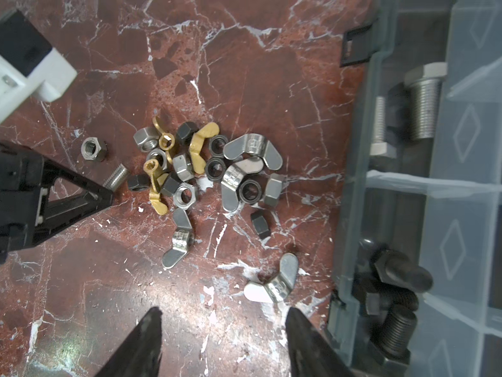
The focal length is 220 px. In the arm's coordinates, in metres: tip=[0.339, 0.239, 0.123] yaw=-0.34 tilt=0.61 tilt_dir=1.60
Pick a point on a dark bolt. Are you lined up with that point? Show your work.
Dark bolt: at (392, 338)
Where the gripper would land if lowered straight down: (254, 264)
Gap right in the image ~ 0.099 m
Gap up in the image ~ -0.038 m
Image right, in the arm's axes = (cos(yaw), sin(yaw)) = (cos(-0.34), sin(-0.34)) = (0.943, -0.333)
Image up, in the arm's axes = (-sin(yaw), cos(yaw)) = (0.333, 0.943)
Move = gap right * image right + gap up * image up = 0.099 * (0.943, -0.333) + (-0.038) * (0.333, 0.943) = (0.081, -0.069) m
Goal = tip + move = (0.339, 0.239) + (0.081, -0.069) = (0.420, 0.170) m
Length of the move = sqrt(0.081**2 + (-0.069)**2) = 0.106 m
Lined up (within 0.02 m)? 0.106 >= 0.02, so no
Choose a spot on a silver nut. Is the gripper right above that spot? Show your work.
Silver nut: at (93, 148)
Where the gripper would land if lowered straight down: (254, 264)
Gap right in the image ~ -0.183 m
Gap up in the image ~ 0.112 m
Image right, in the arm's axes = (cos(yaw), sin(yaw)) = (cos(-0.34), sin(-0.34)) = (0.943, -0.333)
Image up, in the arm's axes = (-sin(yaw), cos(yaw)) = (0.333, 0.943)
Move = gap right * image right + gap up * image up = -0.183 * (0.943, -0.333) + 0.112 * (0.333, 0.943) = (-0.135, 0.167) m
Goal = tip + move = (0.339, 0.239) + (-0.135, 0.167) = (0.204, 0.406) m
Length of the move = sqrt((-0.135)**2 + 0.167**2) = 0.215 m
Lined up (within 0.02 m)? 0.215 >= 0.02, so no
